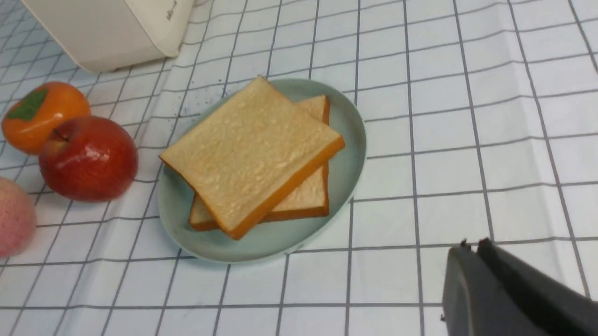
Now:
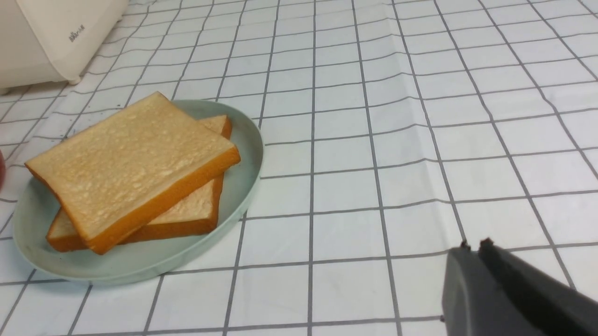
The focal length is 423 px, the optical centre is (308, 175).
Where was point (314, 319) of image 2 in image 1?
[424, 300]
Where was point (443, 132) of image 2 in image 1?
[550, 103]
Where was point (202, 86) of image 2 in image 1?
[294, 55]
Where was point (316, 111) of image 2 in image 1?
[412, 80]
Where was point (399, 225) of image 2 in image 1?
[503, 210]
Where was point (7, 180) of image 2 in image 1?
[140, 161]
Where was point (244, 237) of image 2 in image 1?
[354, 219]
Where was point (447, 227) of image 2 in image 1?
[552, 214]
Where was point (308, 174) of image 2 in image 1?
[409, 154]
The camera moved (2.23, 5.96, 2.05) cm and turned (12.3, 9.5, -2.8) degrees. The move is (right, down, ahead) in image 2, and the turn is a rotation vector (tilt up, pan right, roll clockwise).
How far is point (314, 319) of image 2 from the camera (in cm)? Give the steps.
In image 1: (424, 300)
Lens distortion: small
Without the rotation = (424, 300) rotated by (-12.3, -9.5, 2.8) degrees = (349, 406)
Shift in y = 406 - 319 = 87 px
Pixels from centre = 406 - 175 = 231 px
Depth = (focal length × move down - pixels from centre × move ahead) / shift = (423 × 5.96 - 231 × 2.05) / 87 = (2521.08 - 473.55) / 87 = 2047.53 / 87 = 23.5 cm
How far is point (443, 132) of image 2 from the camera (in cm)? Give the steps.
In image 1: (550, 103)
Lens distortion: small
Without the rotation = (550, 103) rotated by (-12.3, -9.5, 2.8) degrees = (463, 206)
Shift in y = 206 - 132 = 74 px
Pixels from centre = 206 - 175 = 31 px
Depth = (focal length × move down - pixels from centre × move ahead) / shift = (423 × 5.96 - 31 × 2.05) / 74 = (2521.08 - 63.55) / 74 = 2457.53 / 74 = 33.2 cm
